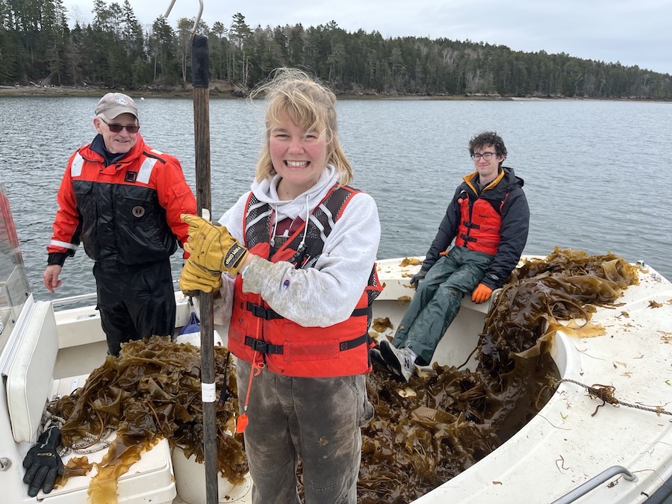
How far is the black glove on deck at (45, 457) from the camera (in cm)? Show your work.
Endpoints: (41, 433), (46, 494)
Physical size ≈ 23.3 cm
Size in pixels = √((46 − 41)² + (494 − 433)²) = 61 px
Focal length ≈ 460 px
Distance from the camera = focal length × physical size / size in pixels = 460 × 23.3 / 61 = 175.7 cm
